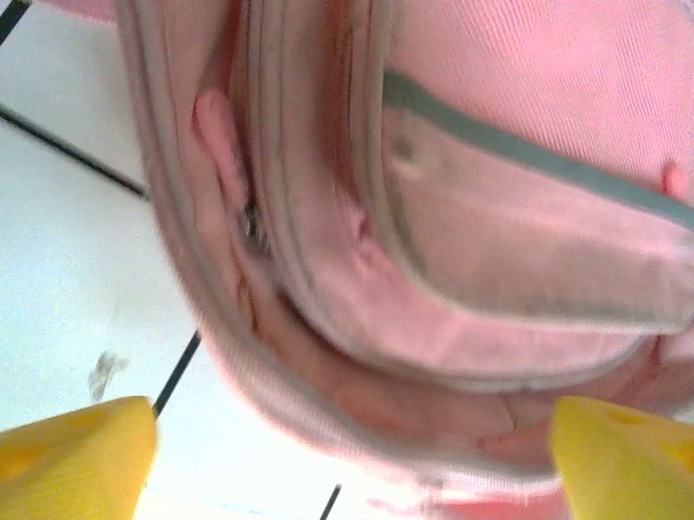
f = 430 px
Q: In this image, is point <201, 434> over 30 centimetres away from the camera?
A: no
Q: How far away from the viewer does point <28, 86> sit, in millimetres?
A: 133 millimetres
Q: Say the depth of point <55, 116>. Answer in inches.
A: 5.4 inches
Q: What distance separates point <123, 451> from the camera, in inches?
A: 3.1 inches
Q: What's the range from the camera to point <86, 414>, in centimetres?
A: 7.8 centimetres
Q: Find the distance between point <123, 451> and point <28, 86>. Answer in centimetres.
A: 12.0 centimetres
